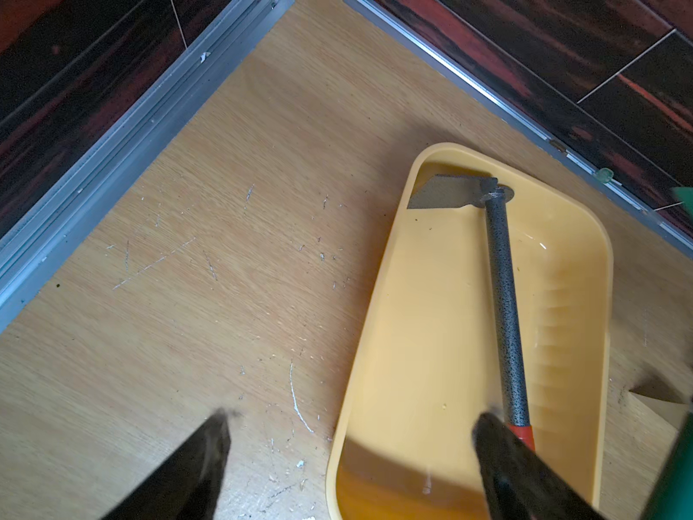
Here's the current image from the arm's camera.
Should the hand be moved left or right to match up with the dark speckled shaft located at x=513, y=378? Right.
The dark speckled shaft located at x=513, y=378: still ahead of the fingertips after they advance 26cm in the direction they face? No.
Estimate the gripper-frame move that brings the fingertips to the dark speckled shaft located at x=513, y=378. Right: 16.6cm, down: 13.6cm, forward: 14.5cm.
